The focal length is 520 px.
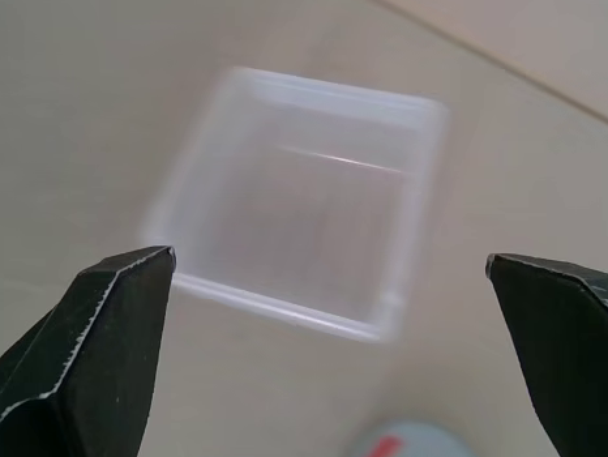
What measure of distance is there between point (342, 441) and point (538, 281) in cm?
13.3

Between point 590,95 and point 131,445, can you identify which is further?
point 590,95

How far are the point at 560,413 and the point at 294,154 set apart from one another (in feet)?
0.66

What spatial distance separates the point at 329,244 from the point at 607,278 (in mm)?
166

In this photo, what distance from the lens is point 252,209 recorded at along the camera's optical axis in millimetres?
252

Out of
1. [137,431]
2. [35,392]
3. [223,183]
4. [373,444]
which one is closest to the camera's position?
[35,392]

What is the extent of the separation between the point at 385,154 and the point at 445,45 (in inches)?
3.94

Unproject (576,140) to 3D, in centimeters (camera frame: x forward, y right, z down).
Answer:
(27.1, 14.2, -4.6)

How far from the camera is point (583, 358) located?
7.5cm

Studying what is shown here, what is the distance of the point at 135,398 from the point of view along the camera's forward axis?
3.09 inches

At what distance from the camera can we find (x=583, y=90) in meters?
0.29

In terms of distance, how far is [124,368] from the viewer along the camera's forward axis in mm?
75

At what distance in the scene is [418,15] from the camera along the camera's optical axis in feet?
1.08

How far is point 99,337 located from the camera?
6.7 cm

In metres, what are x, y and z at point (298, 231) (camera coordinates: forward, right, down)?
(0.244, -0.003, 0.001)

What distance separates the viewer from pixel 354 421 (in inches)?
7.80

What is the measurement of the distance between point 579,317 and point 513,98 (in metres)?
0.24

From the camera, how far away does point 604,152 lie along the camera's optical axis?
0.875 ft

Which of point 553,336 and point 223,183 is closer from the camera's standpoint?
point 553,336

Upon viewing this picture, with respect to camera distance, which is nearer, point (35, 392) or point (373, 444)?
point (35, 392)

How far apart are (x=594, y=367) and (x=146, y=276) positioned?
0.07m

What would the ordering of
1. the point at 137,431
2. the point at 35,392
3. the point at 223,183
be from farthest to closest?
the point at 223,183 > the point at 137,431 > the point at 35,392

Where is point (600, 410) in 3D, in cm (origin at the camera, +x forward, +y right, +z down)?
(7.2, 4.1, 2.5)
